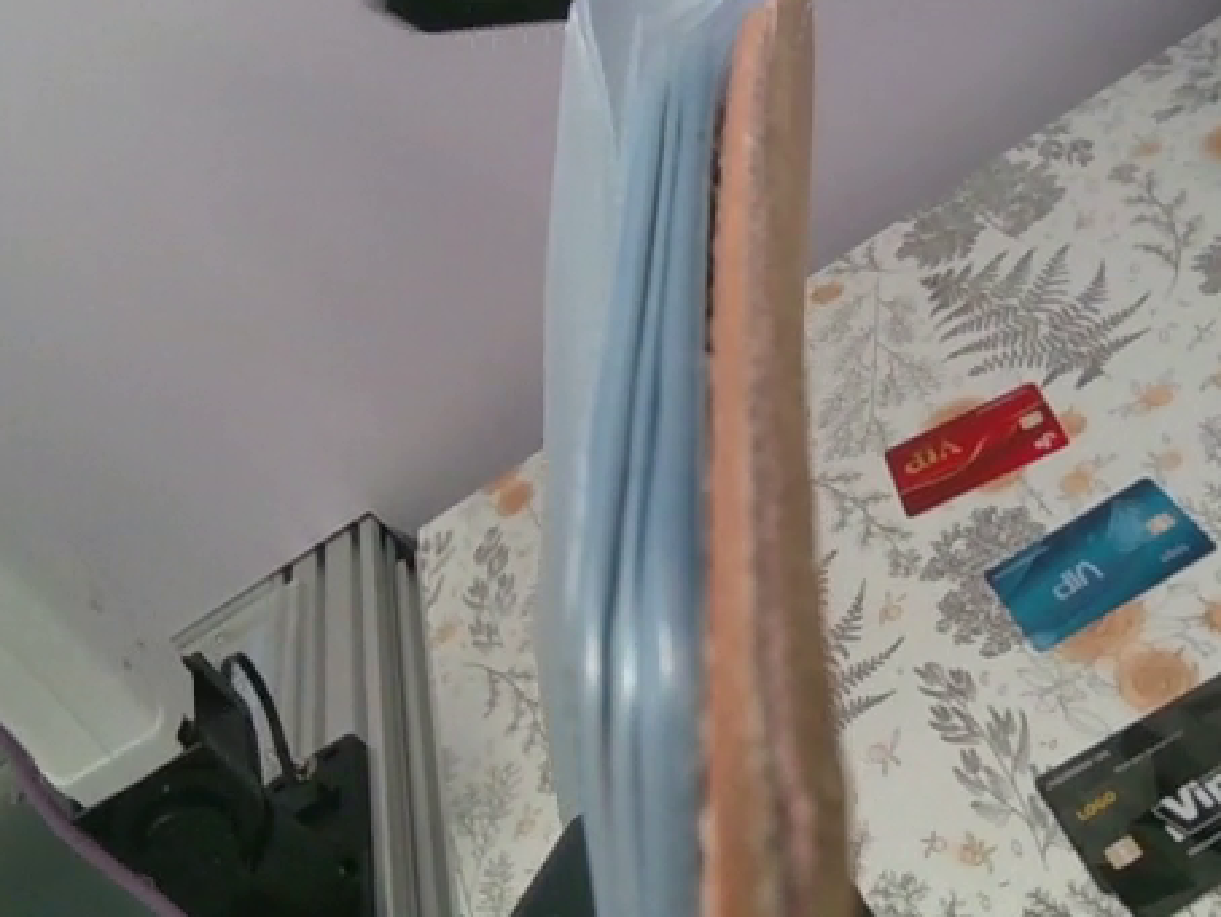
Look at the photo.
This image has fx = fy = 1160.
Operator: Would the centre of the photo get closer to the black card near (1203, 783) if the black card near (1203, 783) were nudged slightly leftward?
Robot: yes
Operator: Moving your eyes downward from the top of the picture, which do you hit first: the black card near (1203, 783) or the blue card near (1133, 541)?
Robot: the blue card
